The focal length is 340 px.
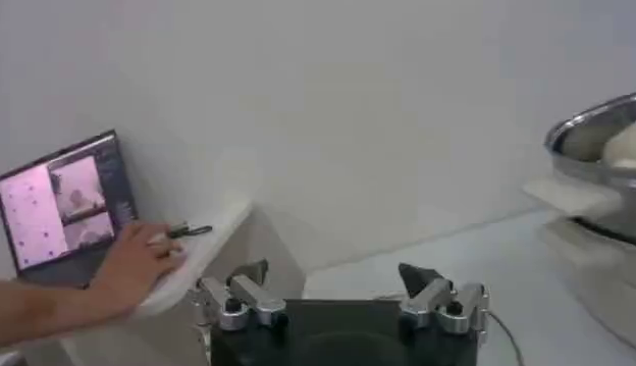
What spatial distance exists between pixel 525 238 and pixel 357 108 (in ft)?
1.285

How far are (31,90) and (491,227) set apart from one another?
40.87 inches

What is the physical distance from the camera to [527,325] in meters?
0.432

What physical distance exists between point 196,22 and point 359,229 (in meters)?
0.534

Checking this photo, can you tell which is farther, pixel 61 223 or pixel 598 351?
pixel 61 223

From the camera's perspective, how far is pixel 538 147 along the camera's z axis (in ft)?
2.080

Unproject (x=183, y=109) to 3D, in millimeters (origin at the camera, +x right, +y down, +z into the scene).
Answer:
(-284, -155, 717)

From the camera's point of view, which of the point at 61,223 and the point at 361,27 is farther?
the point at 61,223

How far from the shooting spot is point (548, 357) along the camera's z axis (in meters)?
0.383

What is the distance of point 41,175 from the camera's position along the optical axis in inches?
30.88

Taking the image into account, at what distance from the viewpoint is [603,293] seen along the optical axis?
13.96 inches

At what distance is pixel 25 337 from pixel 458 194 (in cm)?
69.2

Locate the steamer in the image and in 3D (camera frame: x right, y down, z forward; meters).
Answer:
[604,140], at (0.370, -0.055, 0.428)

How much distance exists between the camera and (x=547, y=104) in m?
0.613

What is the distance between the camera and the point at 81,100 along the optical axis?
74.5 cm

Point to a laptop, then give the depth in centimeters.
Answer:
(64, 202), 76.8 centimeters

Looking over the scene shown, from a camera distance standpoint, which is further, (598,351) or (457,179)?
(457,179)

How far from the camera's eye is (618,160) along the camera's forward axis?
1.323 feet

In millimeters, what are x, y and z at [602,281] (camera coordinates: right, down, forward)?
(302, 105, 350)
